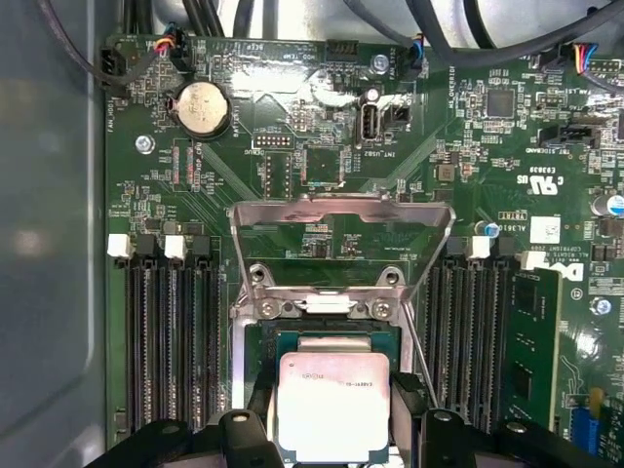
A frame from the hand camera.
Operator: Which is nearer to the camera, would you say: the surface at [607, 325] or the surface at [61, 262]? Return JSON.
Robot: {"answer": "surface at [61, 262]"}
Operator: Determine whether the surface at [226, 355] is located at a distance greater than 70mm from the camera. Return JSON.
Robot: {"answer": true}
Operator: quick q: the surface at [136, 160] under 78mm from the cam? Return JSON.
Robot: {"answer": false}
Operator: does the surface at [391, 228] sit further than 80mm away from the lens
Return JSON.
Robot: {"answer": true}
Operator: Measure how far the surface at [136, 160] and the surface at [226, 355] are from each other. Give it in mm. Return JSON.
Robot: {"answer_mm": 89}
